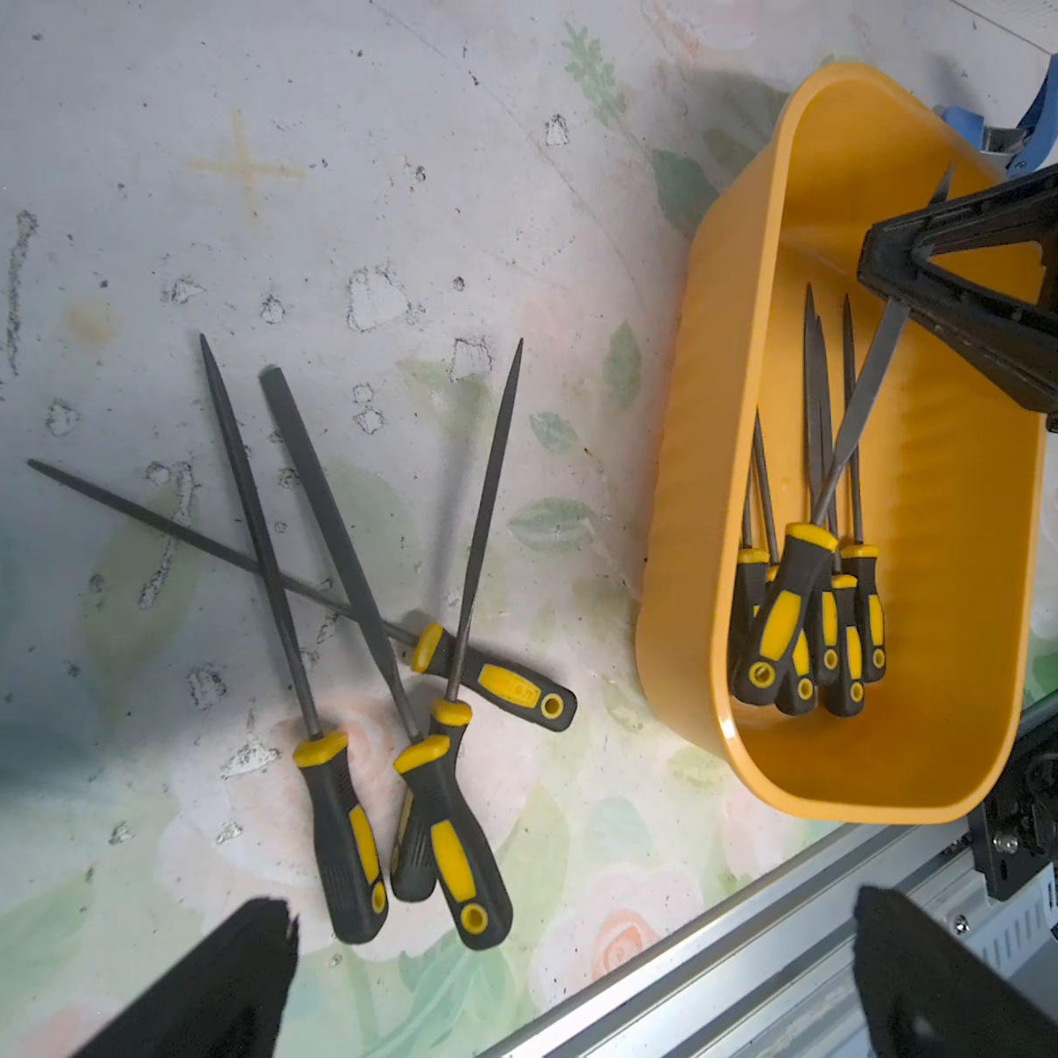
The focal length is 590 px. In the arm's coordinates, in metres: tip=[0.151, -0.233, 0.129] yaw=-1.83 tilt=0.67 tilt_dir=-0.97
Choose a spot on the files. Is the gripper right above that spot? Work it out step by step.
Files: at (253, 512)
Spot straight below the gripper: (426, 738)
Error right in the image ≈ -0.047 m
Error up in the image ≈ 0.065 m
Image right, in the arm's axes = (cos(yaw), sin(yaw)) = (cos(-1.83), sin(-1.83)) = (-0.256, -0.967)
Image up, in the arm's axes = (-sin(yaw), cos(yaw)) = (0.967, -0.256)
Move = error right × image right + error up × image up = -0.047 × (-0.256, -0.967) + 0.065 × (0.967, -0.256) = (0.075, 0.029) m
New position = tip + move = (0.151, -0.233) + (0.075, 0.029) = (0.226, -0.204) m
Length of the move = √(0.075² + 0.029²) = 0.080 m
Lined up (within 0.02 m)? 0.080 ≥ 0.02, so no
